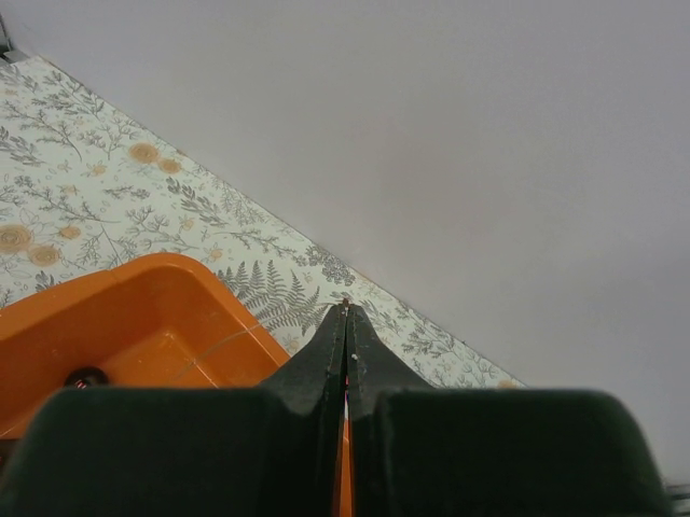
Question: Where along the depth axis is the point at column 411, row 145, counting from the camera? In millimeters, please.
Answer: Roughly 441 mm from the viewpoint.

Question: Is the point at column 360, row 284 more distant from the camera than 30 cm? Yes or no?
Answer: yes

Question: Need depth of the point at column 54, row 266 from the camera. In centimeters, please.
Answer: Maybe 46.2 cm.

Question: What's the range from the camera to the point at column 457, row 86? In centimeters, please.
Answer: I'd say 38.1 cm.

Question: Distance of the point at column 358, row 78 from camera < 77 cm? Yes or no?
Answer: yes

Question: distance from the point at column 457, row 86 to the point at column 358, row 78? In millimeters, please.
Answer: I get 100 mm.

